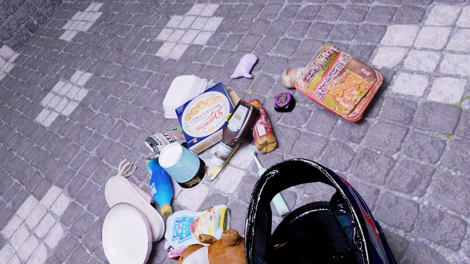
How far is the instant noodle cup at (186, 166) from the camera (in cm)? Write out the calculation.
Opposite edges: (165, 146), (201, 183)
True size ≈ 14.8 cm
Apparent size = √((201 − 165)² + (183 − 146)²) = 52 px
Focal length ≈ 340 px
Depth = focal length × true size ÷ apparent size = 340 × 14.8 ÷ 52 = 96.8 cm
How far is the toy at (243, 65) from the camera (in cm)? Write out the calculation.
Opposite edges: (250, 53), (236, 78)
True size ≈ 9.8 cm
Apparent size = √((250 − 236)² + (78 − 53)²) = 29 px
Depth = focal length × true size ÷ apparent size = 340 × 9.8 ÷ 29 = 114.9 cm
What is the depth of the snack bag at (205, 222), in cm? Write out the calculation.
Opposite edges: (164, 232), (230, 220)
True size ≈ 17.4 cm
Apparent size = √((230 − 164)² + (232 − 220)²) = 67 px
Depth = focal length × true size ÷ apparent size = 340 × 17.4 ÷ 67 = 88.3 cm
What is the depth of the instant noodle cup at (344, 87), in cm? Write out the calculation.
Opposite edges: (307, 64), (370, 102)
True size ≈ 19.2 cm
Apparent size = √((370 − 307)² + (102 − 64)²) = 74 px
Depth = focal length × true size ÷ apparent size = 340 × 19.2 ÷ 74 = 88.2 cm
